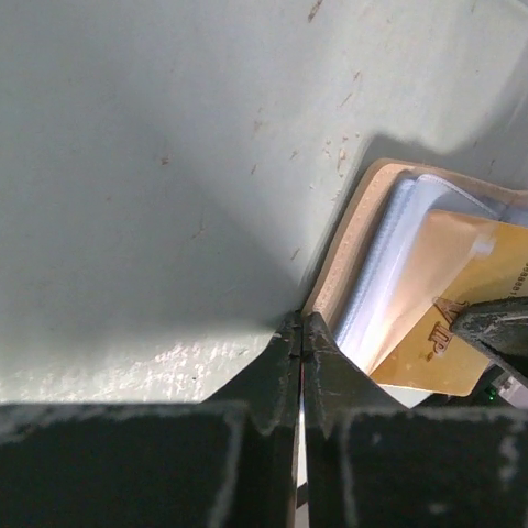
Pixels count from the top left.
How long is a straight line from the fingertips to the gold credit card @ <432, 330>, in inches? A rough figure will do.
3 in.
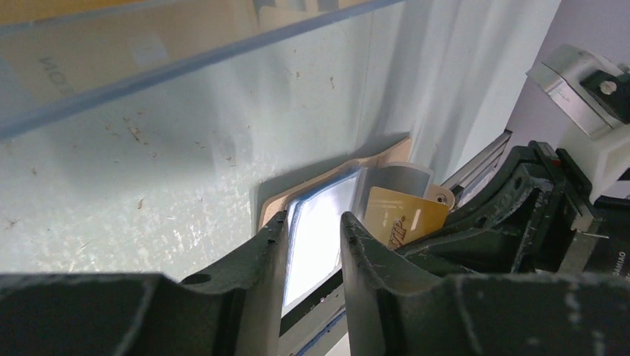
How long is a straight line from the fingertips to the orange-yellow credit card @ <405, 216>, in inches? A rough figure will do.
4 in.
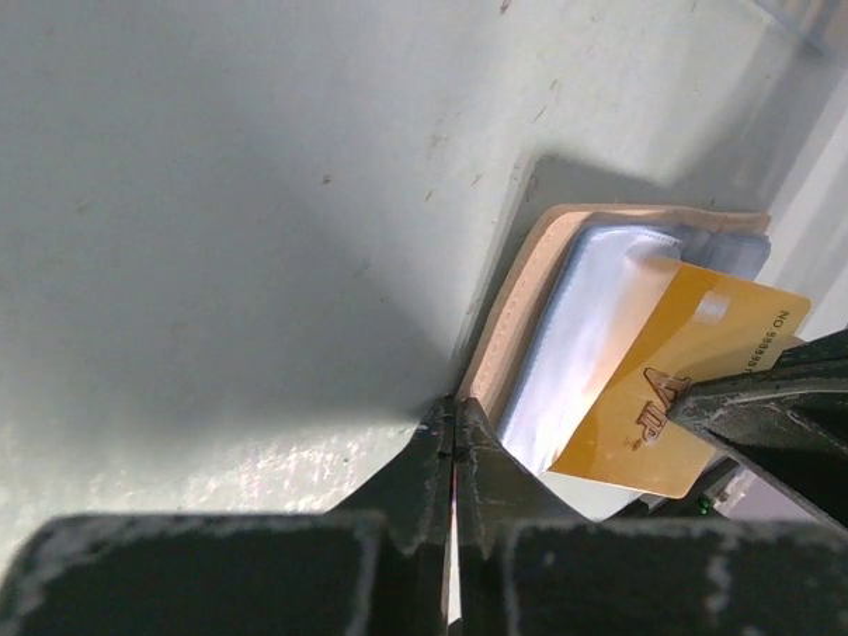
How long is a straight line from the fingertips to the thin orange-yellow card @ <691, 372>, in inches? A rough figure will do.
3 in.
